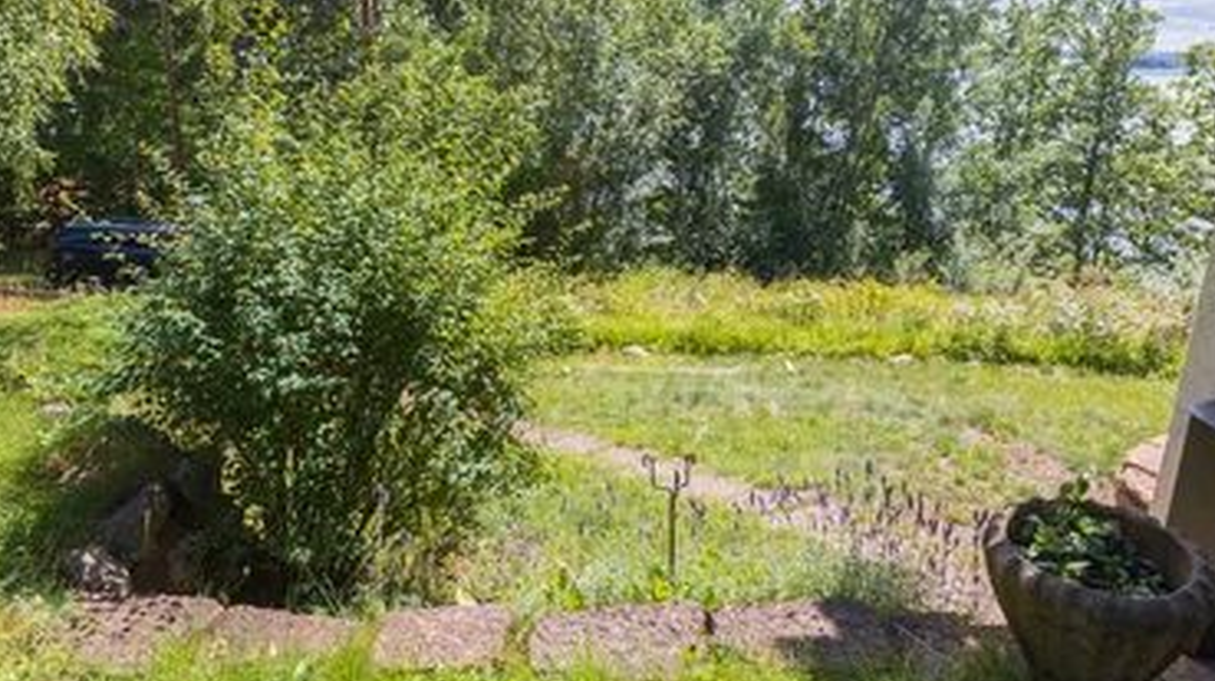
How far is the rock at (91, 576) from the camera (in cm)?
261.3
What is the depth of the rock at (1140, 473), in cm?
381.3
